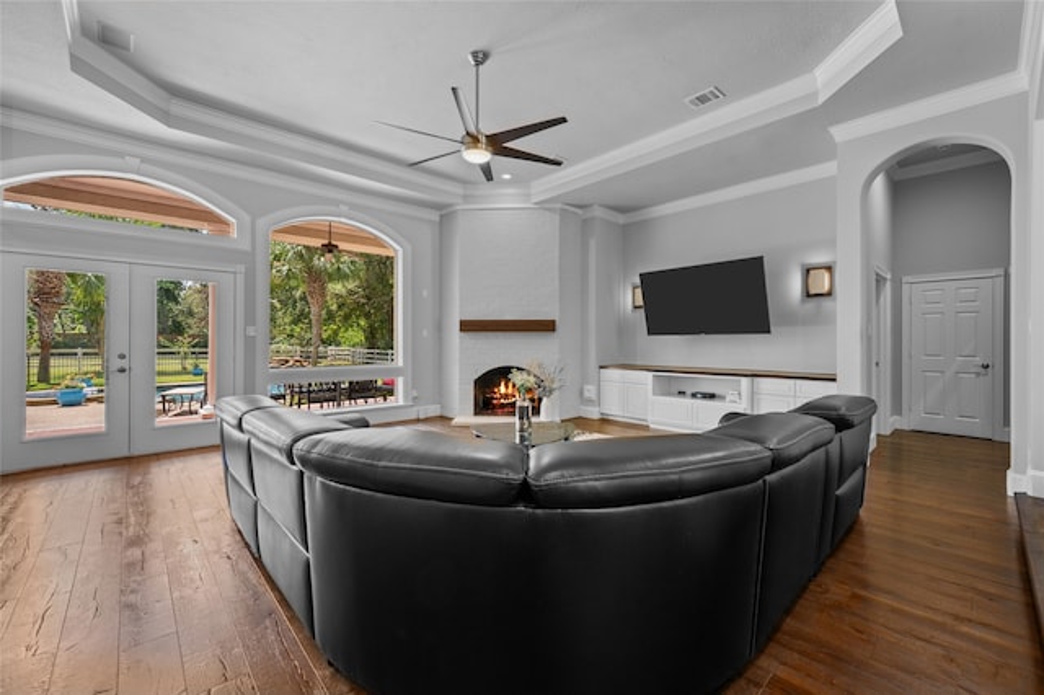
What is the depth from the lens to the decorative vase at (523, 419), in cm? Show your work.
Opposite edges: (524, 397), (523, 446)
Physical size parallel to the image plane ≈ 39.1 cm
Size in pixels = √((524 - 523)² + (446 - 397)²) = 49 px
Focal length ≈ 490 px
Depth = focal length · physical size / size in pixels = 490 · 39.1 / 49 = 391.0 cm
